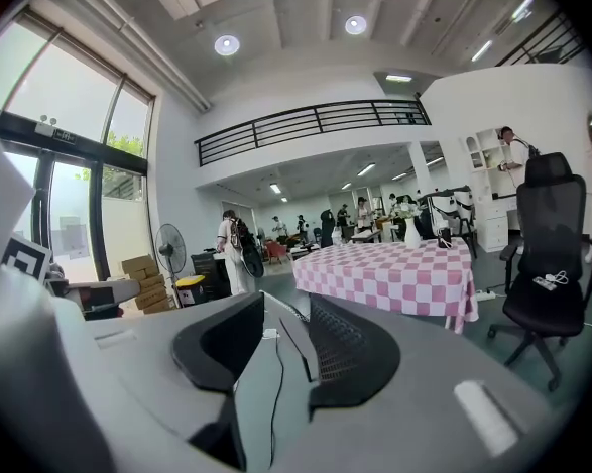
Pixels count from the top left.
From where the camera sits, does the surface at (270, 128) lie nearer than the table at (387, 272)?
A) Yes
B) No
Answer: B
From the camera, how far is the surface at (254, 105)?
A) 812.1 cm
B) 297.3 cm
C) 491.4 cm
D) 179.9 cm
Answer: B
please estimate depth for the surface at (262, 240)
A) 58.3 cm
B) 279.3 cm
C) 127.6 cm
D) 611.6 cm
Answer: D
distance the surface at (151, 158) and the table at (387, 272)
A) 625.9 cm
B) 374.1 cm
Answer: B
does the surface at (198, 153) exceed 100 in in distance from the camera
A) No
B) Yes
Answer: B
